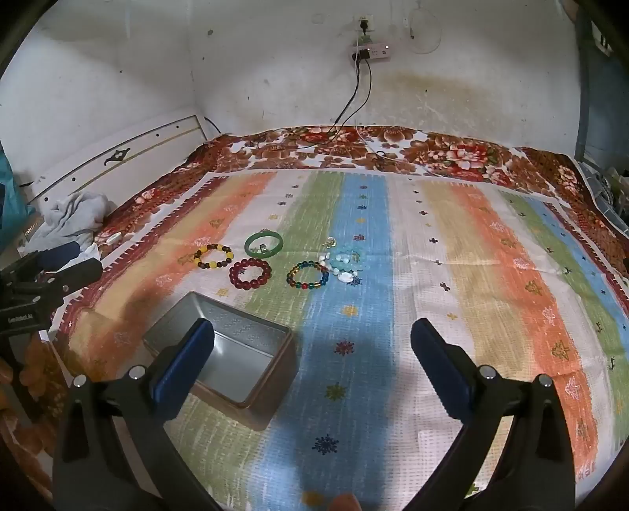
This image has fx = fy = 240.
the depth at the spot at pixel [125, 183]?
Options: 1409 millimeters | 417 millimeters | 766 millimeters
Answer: 766 millimeters
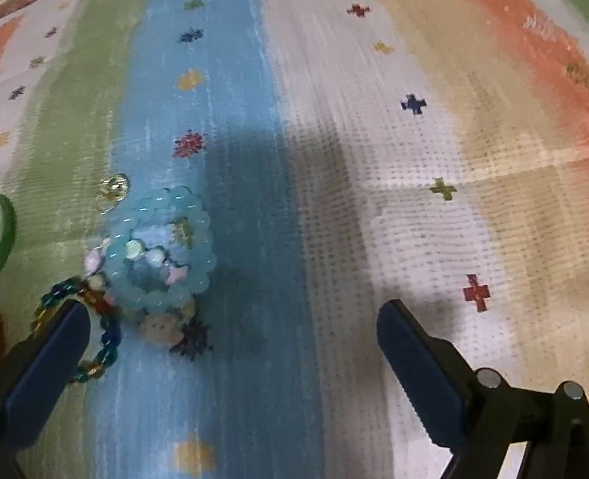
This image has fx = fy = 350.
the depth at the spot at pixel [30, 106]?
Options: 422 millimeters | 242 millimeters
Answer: 242 millimeters
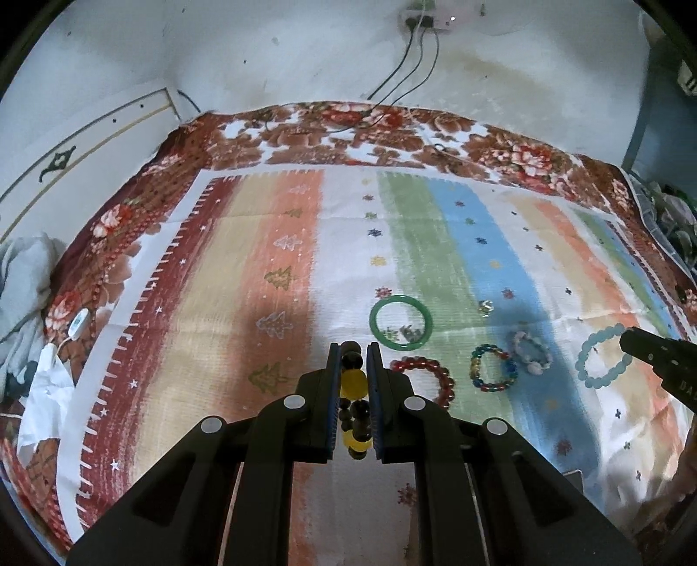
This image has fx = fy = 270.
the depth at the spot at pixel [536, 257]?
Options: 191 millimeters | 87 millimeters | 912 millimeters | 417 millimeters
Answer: 417 millimeters
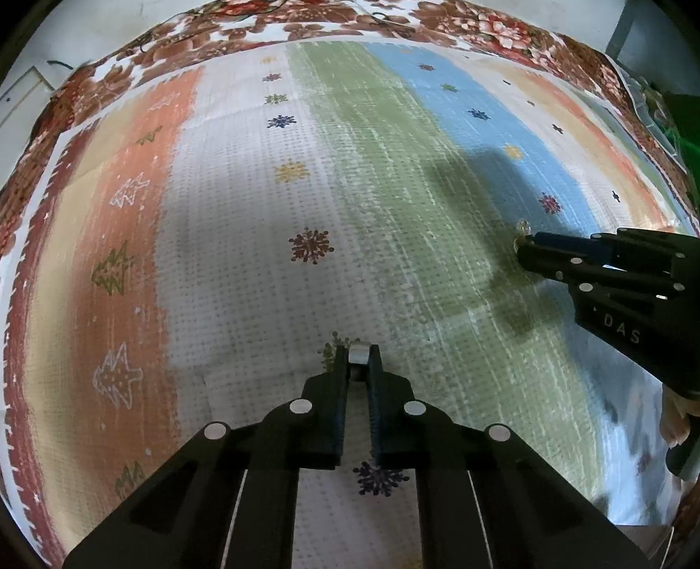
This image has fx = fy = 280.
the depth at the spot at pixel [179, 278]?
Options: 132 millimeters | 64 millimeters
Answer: 132 millimeters
